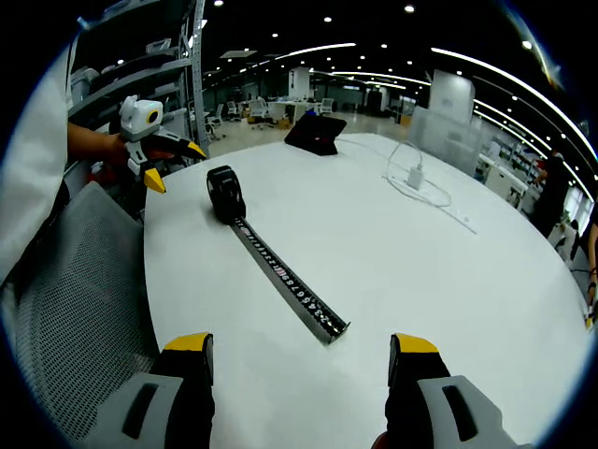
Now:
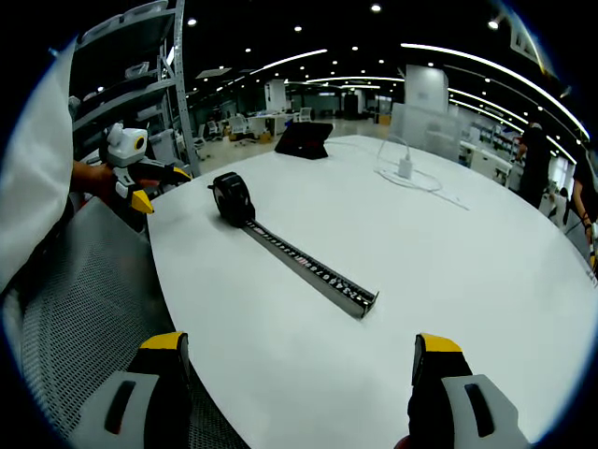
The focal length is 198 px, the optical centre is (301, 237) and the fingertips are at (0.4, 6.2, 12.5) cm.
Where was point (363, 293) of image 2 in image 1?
[335, 319]
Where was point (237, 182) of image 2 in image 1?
[229, 178]
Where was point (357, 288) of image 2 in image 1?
[330, 312]
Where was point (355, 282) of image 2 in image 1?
[328, 305]
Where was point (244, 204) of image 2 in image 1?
[235, 200]
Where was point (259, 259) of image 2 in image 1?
[241, 262]
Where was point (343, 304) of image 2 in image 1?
[313, 326]
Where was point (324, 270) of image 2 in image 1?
[300, 286]
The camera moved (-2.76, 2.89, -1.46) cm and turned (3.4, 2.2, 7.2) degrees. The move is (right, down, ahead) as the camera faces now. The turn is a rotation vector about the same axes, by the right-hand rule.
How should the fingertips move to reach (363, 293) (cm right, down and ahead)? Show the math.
Same point in image 1: (335, 319)
Lens distortion: small
With the camera's turn undone = (335, 319) rotated by (-3.4, -2.2, -7.2) degrees = (339, 328)
Disparity in y = 328 − 293 = 35 px
Pixels from centre = 328 − 237 = 91 px
Depth = (focal length × move down − pixels from centre × move ahead) ÷ disparity = (198 × 2.89 − 91 × (-1.46)) ÷ 35 = (572.22 − (-132.86)) ÷ 35 = 705.08 ÷ 35 = 20.1 cm
Right of the camera ≈ 6.6 cm
Down from the camera ≈ 6.0 cm
Offset = (right, down, depth) − fingertips = (6.6, 6.0, 20.1) − (0.4, 6.2, 12.5) = (6.2, -0.2, 7.6) cm
Between the fingers? no
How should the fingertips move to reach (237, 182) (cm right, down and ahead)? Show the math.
Same point in image 1: (229, 178)
Lens distortion: too large to triangulate
Depth by eye ≈ 30.2 cm
Right of the camera ≈ -10.4 cm
Down from the camera ≈ -8.9 cm
Offset = (right, down, depth) − fingertips = (-10.4, -8.9, 30.2) − (0.4, 6.2, 12.5) = (-10.8, -15.1, 17.7) cm
Between the fingers? no
